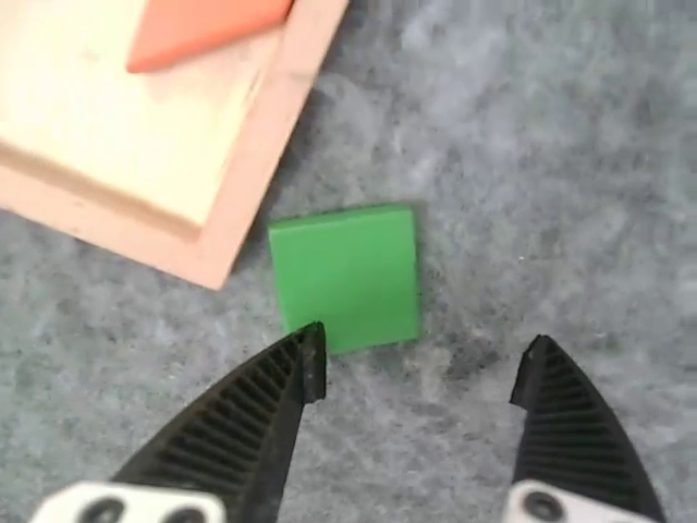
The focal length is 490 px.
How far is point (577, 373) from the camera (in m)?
0.107
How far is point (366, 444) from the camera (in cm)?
14.8
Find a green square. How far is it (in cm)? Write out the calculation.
Location: (345, 272)
Edges: (277, 291), (418, 270)
Size in the image = sqrt((418 - 277)^2 + (291 - 270)^2) = 143 px
Real size: about 3.6 cm
Depth = focal length * real size / size in the image = 490 * 3.6 / 143 = 12.3 cm
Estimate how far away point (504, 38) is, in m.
0.114
